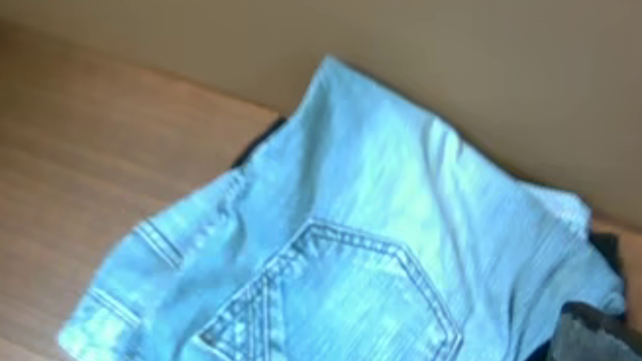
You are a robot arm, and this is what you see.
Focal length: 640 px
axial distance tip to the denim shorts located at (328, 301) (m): 0.235
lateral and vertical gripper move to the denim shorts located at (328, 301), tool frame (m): 0.051 to the right, then 0.211 down
